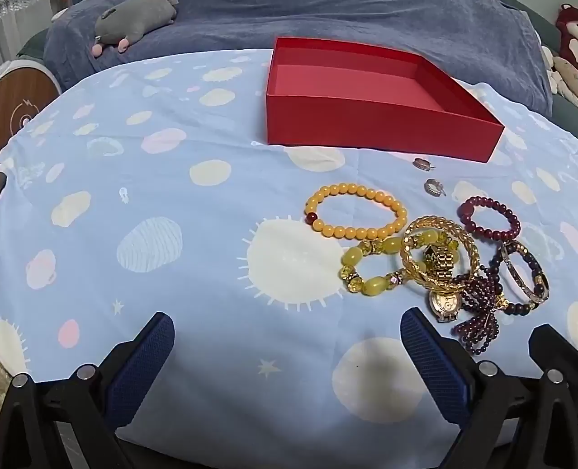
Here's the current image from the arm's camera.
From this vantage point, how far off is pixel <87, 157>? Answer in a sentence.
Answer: From where the picture was taken, pixel <87, 157> is about 23.5 centimeters away.
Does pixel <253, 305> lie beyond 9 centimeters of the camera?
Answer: yes
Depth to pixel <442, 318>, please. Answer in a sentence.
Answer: Pixel <442, 318> sits 14.0 centimeters from the camera.
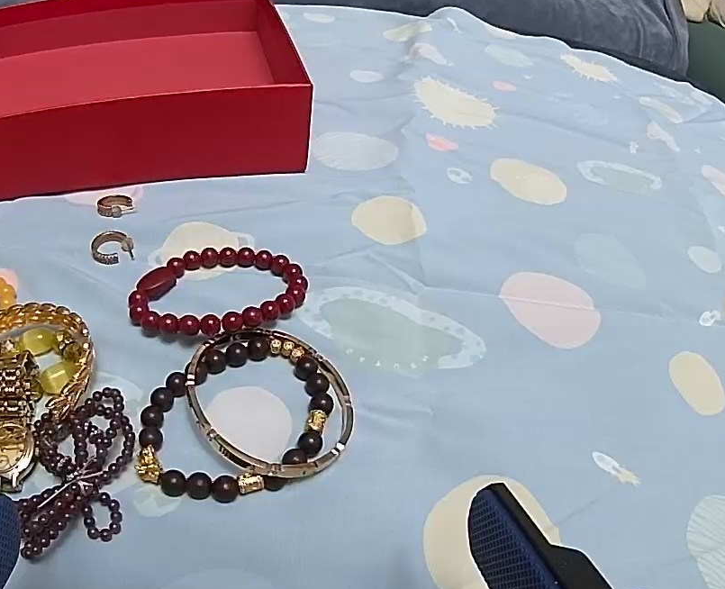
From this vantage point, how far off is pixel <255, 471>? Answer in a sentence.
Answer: From where the picture was taken, pixel <255, 471> is about 16.3 centimeters away.
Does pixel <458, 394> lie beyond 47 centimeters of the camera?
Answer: no
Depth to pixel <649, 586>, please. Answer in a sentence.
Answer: Pixel <649, 586> sits 15.2 centimeters from the camera.
